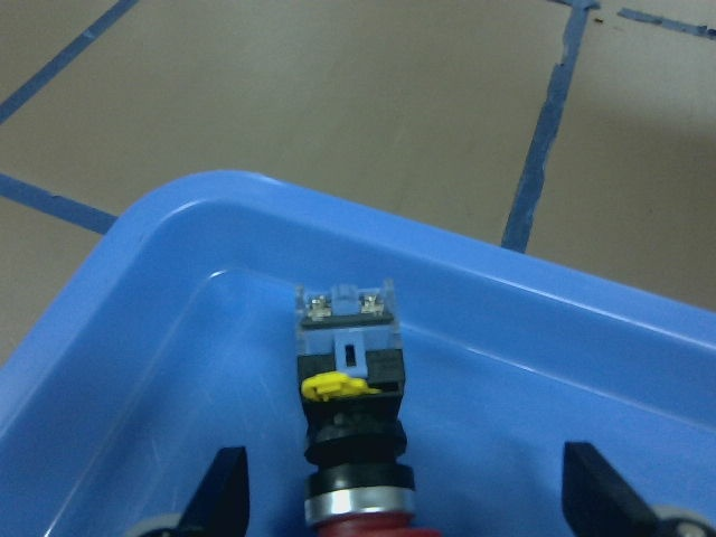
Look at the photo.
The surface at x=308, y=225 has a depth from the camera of 171 millimetres.
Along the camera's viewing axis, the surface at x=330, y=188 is 223 millimetres out.
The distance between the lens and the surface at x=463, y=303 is 169 millimetres.
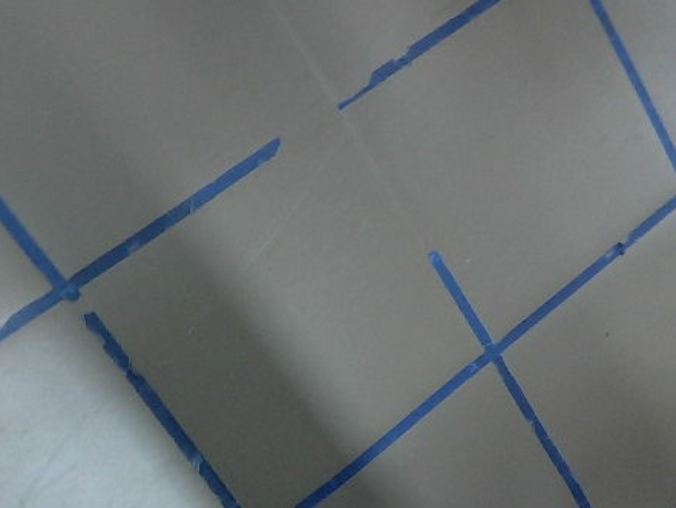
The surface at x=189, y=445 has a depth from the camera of 510 millimetres.
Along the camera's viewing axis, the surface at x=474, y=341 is 579 millimetres out.
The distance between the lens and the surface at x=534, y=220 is 586 millimetres.
